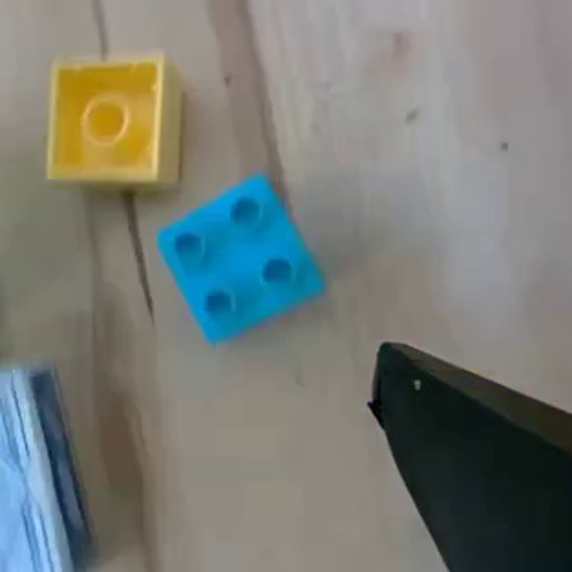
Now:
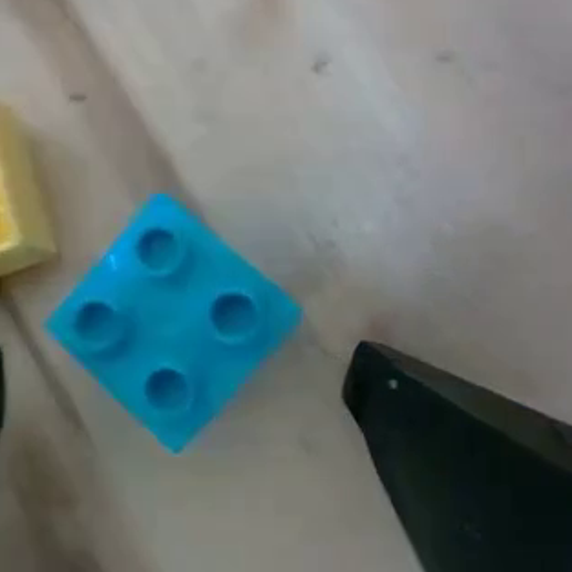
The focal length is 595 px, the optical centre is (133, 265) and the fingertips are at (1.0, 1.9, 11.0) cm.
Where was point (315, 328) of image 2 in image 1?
[333, 302]
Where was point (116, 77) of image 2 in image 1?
[263, 73]
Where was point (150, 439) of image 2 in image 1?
[199, 331]
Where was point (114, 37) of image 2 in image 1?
[272, 43]
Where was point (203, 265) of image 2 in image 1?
[271, 234]
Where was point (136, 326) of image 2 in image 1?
[213, 257]
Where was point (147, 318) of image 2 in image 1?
[222, 255]
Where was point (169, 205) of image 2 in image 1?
[263, 184]
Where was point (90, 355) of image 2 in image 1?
[176, 265]
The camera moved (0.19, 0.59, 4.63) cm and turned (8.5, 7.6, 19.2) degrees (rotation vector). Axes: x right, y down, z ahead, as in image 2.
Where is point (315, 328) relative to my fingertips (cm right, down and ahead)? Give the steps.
Same point in image 1: (333, 302)
Lens distortion: small
Corrected for the turn = (333, 302) rotated by (-8.5, -7.6, -19.2) degrees = (267, 334)
Shift in x = 267 - 315 = -48 px
Pixels from centre = 267 - 133 = 134 px
Depth = (focal length * move right - pixels from centre * move ahead) / shift = (595 * 0.19 - 134 * 4.63) / (-48) = (113.05 - 620.42) / (-48) = -507.37 / (-48) = 10.6 cm
Right of the camera = (x - centre x) * depth / focal length = (315 - 133) * 10.6 / 595 = 3.2 cm
Down from the camera = (y - centre y) * depth / focal length = (328 - 265) * 10.6 / 595 = 1.1 cm
Offset = (right, down, depth) - fingertips = (3.2, 1.1, 10.6) - (1.0, 1.9, 11.0) = (2.2, -0.8, -0.4) cm
Would closing now pinch that exact spot? maybe
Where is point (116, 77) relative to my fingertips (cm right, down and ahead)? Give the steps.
Same point in image 1: (263, 73)
Lens distortion: small
Corrected for the turn = (263, 73) rotated by (-8.5, -7.6, -19.2) degrees = (128, 150)
Shift in y = 150 - 77 = 73 px
Pixels from centre = 150 - 265 = -115 px
Depth = (focal length * move down - pixels from centre * move ahead) / shift = (595 * 0.59 - (-115) * 4.63) / 73 = (351.05 - (-532.45)) / 73 = 883.5 / 73 = 12.1 cm
Right of the camera = (x - centre x) * depth / focal length = (116 - 133) * 12.1 / 595 = -0.3 cm
Down from the camera = (y - centre y) * depth / focal length = (77 - 265) * 12.1 / 595 = -3.8 cm
Offset = (right, down, depth) - fingertips = (-0.3, -3.8, 12.1) - (1.0, 1.9, 11.0) = (-1.3, -5.7, 1.1) cm
Would closing now pinch that exact spot? no
